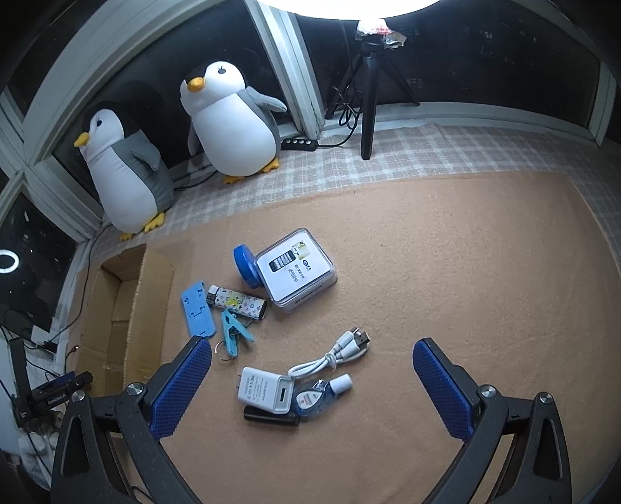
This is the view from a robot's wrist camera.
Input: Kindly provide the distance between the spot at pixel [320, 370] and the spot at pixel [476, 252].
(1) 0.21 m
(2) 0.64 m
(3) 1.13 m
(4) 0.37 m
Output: (1) 0.21 m
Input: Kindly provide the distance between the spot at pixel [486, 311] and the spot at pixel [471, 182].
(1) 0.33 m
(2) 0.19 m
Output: (2) 0.19 m
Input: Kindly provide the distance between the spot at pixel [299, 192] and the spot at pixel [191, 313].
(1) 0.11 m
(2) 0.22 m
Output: (2) 0.22 m
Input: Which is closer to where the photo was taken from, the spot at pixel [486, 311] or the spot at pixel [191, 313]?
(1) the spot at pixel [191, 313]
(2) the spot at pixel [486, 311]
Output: (2) the spot at pixel [486, 311]
